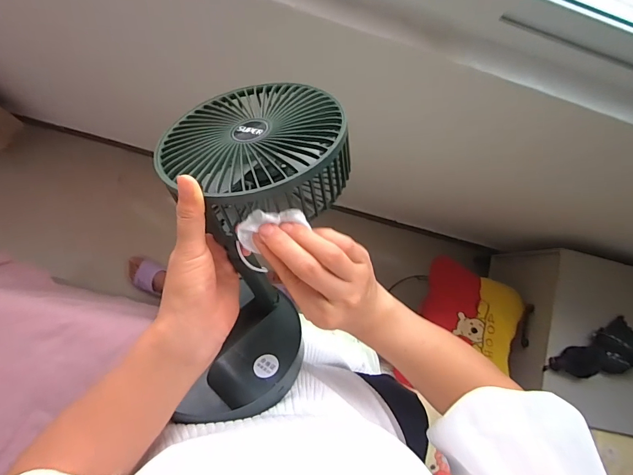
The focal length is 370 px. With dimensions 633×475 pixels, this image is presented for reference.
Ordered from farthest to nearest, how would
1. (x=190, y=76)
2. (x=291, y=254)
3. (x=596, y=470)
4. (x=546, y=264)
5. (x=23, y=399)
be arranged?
(x=190, y=76)
(x=546, y=264)
(x=23, y=399)
(x=596, y=470)
(x=291, y=254)

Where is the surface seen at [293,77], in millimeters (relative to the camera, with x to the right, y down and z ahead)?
(-79, -556, 1291)

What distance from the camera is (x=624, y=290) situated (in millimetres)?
1088

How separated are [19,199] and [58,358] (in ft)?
2.711

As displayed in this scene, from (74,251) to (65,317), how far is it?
766 millimetres

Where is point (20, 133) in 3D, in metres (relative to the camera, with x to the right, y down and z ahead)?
(-0.940, -0.332, 1.196)

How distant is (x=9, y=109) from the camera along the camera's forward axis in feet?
3.596

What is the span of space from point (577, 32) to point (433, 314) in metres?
0.816

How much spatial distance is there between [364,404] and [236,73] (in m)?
1.129

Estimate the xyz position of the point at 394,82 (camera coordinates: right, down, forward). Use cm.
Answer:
(26.0, -51.9, 123.6)

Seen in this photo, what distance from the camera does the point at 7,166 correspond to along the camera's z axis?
4.146ft

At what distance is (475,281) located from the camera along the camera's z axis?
1088mm

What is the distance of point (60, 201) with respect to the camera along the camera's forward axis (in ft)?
4.502

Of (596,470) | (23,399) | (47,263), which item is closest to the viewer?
(596,470)

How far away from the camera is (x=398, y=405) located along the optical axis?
438 mm

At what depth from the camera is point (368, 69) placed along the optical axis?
1.248m

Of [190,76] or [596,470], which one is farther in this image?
[190,76]

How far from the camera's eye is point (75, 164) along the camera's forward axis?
130.9 centimetres

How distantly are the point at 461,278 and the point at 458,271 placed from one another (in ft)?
0.068

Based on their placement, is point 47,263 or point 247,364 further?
point 47,263

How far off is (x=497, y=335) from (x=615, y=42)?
77.9cm

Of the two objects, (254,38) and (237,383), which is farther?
(254,38)

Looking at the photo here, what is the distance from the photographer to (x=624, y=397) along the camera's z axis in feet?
3.374
